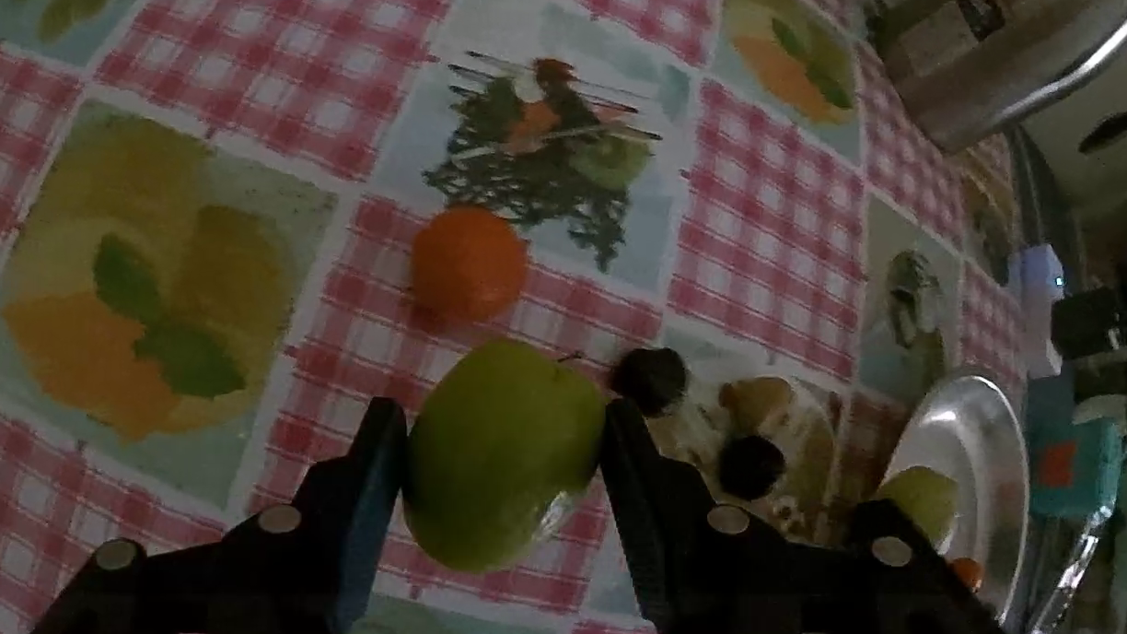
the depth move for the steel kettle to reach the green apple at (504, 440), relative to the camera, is closer
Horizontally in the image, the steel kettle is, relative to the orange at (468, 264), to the right.
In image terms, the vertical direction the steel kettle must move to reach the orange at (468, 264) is down.
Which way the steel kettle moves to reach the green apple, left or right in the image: left.
